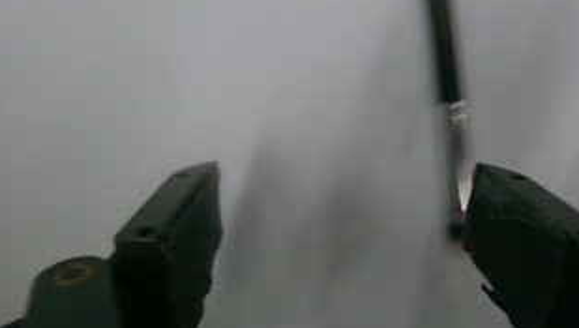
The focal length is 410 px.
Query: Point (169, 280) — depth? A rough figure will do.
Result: 0.07 meters
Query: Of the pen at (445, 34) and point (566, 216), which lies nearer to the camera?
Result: point (566, 216)
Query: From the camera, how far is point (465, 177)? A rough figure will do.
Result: 0.13 meters
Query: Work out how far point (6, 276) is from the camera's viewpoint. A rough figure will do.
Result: 0.14 meters
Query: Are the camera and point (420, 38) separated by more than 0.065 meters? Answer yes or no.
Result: yes
